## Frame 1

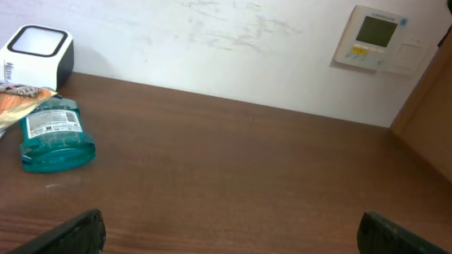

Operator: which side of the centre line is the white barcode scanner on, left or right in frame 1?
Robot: Left
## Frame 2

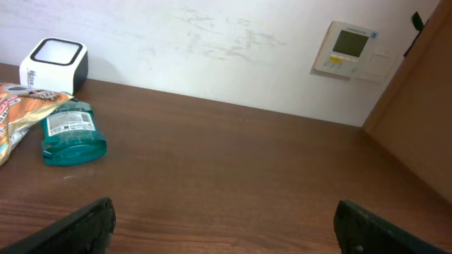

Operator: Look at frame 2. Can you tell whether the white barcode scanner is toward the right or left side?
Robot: Left
